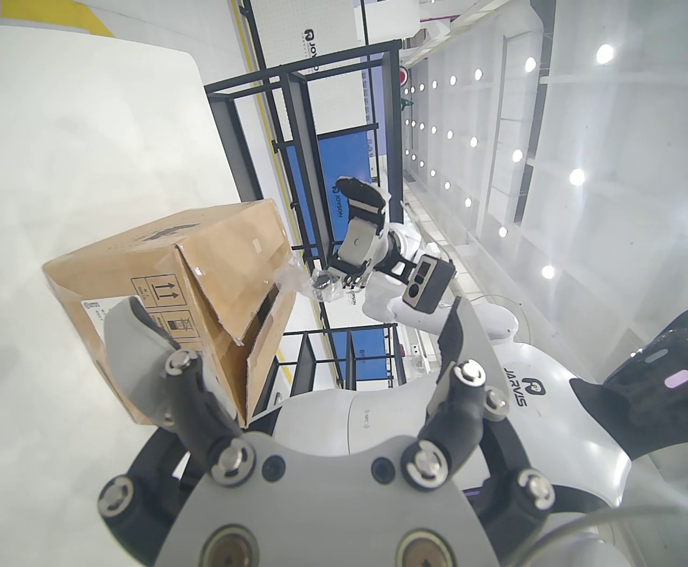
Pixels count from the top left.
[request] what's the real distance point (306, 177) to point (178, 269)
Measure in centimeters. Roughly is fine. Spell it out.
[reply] eighty-two centimetres
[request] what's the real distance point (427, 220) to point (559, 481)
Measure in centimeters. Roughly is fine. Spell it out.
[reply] six hundred sixty-seven centimetres
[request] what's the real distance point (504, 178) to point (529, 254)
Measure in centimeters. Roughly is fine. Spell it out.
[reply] one hundred forty-eight centimetres
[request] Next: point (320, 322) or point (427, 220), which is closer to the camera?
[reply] point (320, 322)
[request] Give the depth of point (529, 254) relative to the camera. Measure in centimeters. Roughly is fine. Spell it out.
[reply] four hundred thirty-nine centimetres
